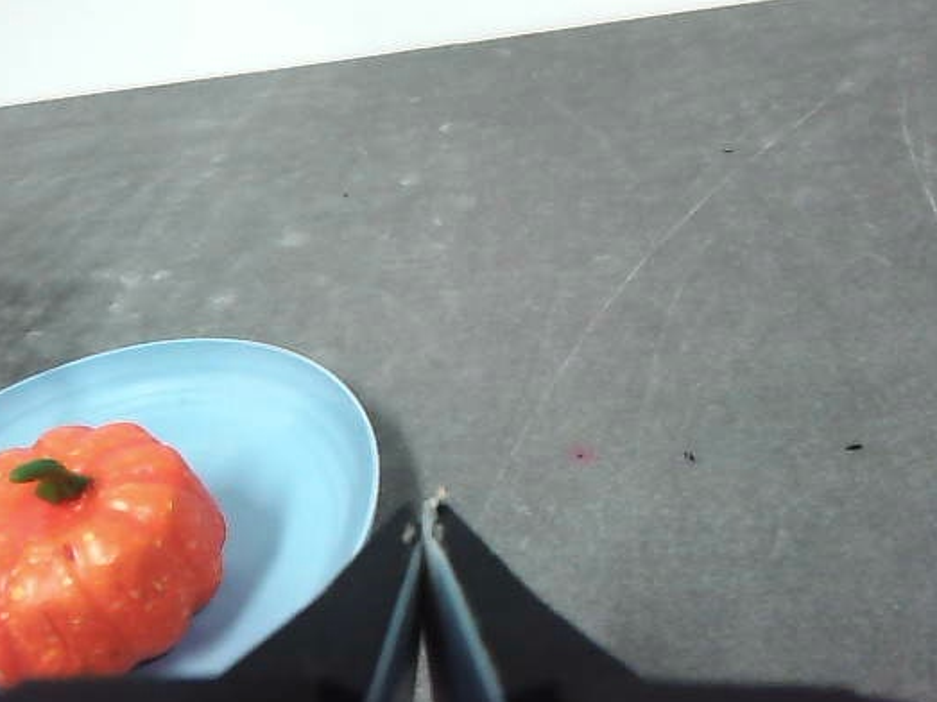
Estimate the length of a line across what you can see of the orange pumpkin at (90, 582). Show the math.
True size ≈ 7.5 cm
Opposite edges: (23, 449), (132, 666)
Size in pixels = sqrt((132 - 23)^2 + (666 - 449)^2) = 243 px
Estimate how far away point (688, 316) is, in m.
0.34
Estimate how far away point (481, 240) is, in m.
0.43
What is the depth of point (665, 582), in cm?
24.3
